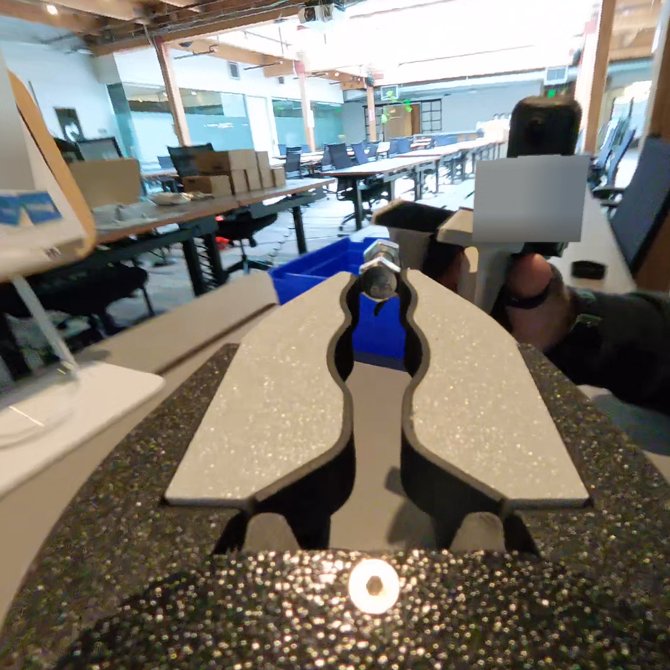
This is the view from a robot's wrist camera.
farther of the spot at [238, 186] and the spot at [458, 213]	spot at [238, 186]
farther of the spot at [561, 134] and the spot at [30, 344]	spot at [30, 344]
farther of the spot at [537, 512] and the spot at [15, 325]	spot at [15, 325]
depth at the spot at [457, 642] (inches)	2
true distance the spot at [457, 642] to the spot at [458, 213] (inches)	7
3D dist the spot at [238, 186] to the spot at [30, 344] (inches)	58
